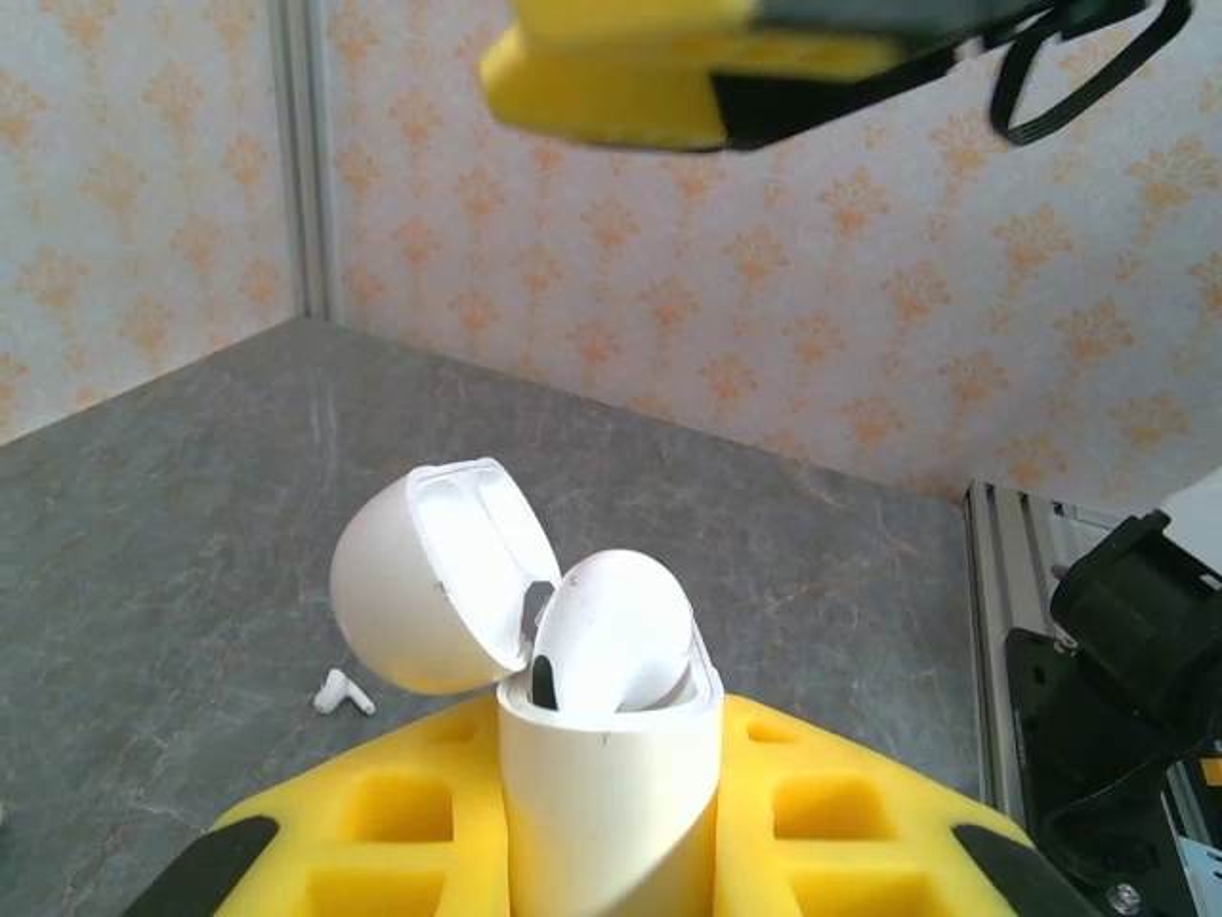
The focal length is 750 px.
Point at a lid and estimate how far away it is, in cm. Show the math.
Position in the image: (424, 574)
Edges: (394, 483), (493, 683)
Span in pixels = sqrt((493 - 394)^2 + (683 - 483)^2) = 223 px
Real span ≈ 2.0 cm
Depth = focal length * real span / span in pixels = 750 * 2.0 / 223 = 6.7 cm
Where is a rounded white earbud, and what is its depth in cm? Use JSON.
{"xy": [615, 627], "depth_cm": 6.9}
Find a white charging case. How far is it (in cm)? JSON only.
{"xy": [611, 774], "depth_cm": 6.1}
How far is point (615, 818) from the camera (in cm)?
6.2
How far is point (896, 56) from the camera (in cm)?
11.9
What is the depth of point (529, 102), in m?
0.18
